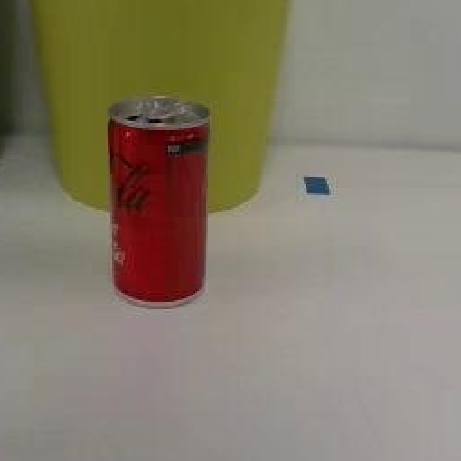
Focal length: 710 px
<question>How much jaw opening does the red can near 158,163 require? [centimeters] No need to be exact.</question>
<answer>Looks like 5 cm.</answer>
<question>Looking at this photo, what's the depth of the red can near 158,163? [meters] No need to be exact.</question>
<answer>That's 0.35 m.</answer>
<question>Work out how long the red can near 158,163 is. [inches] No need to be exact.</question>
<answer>I'd put the red can near 158,163 at 4 in.</answer>
